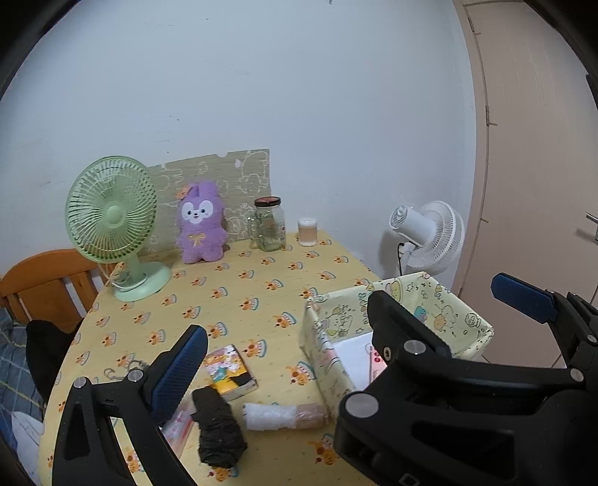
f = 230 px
Q1. Out of the small cotton swab tub @ (307, 232) and the white-and-tan roll @ (284, 415), which one is the farther away?
A1. the small cotton swab tub

Q2. Check whether the distance from the camera to the purple plush bunny @ (202, 224) is below 30 cm. True or false?
A2. false

Q3. What's the straight distance from the table @ (262, 299) over to the small cotton swab tub @ (307, 232)? [centimetres] A rough figure will do.
A3. approx. 28 cm

Q4. Now find how far the white-and-tan roll @ (284, 415) is from the spot at pixel (273, 308). [centimetres] A rough figure will do.
A4. approx. 22 cm

Q5. At what distance from the camera does the table @ (262, 299) appear? [centimetres] A rough figure will do.
A5. approx. 44 cm

Q6. Camera-wise, the green desk fan @ (112, 224) or the spot at pixel (390, 320), which is closer?
A6. the spot at pixel (390, 320)

Q7. Is the spot at pixel (403, 156) in excess of 130 cm from the lens? True or false?
A7. false

